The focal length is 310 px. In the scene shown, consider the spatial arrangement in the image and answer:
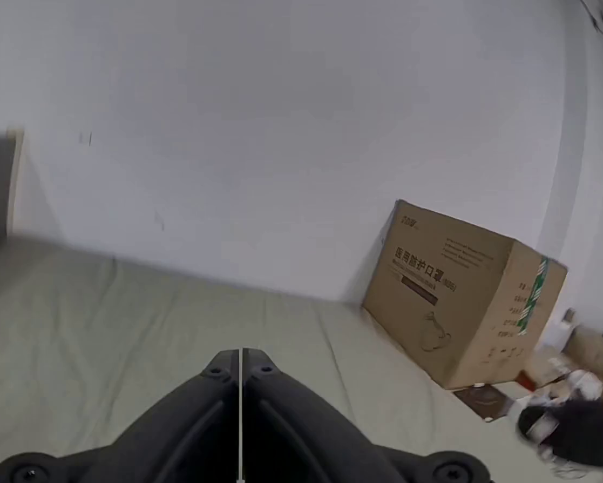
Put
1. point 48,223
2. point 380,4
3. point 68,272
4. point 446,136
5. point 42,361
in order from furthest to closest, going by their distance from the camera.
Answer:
point 446,136, point 380,4, point 48,223, point 68,272, point 42,361

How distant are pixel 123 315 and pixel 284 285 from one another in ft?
2.239

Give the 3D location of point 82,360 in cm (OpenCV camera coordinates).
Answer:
(-41.4, 24.4, 46.6)

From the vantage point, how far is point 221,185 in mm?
1048

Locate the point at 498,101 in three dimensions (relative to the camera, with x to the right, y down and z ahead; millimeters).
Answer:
(1107, -720, 1364)

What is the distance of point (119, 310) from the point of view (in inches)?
26.81

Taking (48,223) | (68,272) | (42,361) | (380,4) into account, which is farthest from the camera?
(380,4)

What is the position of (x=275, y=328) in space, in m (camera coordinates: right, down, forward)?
(-0.074, 0.267, 0.923)

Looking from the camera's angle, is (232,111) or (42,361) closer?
(42,361)

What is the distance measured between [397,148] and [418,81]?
329 mm

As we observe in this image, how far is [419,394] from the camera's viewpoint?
2.574 ft

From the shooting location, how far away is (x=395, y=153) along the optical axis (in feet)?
4.098

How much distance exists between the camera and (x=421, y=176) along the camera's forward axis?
52.12 inches

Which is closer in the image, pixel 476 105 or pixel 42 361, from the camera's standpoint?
pixel 42 361

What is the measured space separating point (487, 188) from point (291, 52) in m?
1.216

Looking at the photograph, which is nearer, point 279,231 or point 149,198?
point 149,198

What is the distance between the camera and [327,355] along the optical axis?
85.9 cm

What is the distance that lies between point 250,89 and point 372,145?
20.98 inches

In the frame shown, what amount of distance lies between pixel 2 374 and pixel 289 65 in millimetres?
1219

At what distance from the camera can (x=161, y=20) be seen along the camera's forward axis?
0.801 m

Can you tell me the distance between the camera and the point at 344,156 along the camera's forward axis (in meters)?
1.174

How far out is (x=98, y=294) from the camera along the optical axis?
705 millimetres

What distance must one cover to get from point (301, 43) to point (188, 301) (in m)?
0.997
